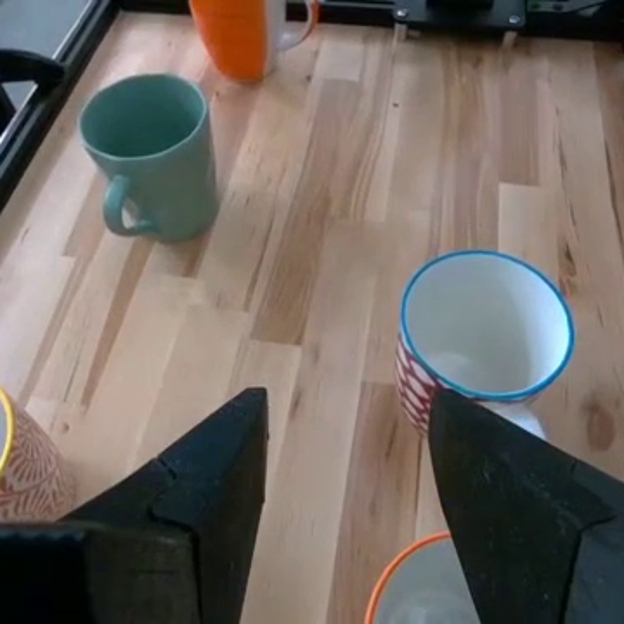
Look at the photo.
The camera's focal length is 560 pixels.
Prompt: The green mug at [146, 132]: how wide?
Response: 7.8 cm

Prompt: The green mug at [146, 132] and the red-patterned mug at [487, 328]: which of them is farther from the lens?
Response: The green mug

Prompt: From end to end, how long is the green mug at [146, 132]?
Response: 11.6 cm

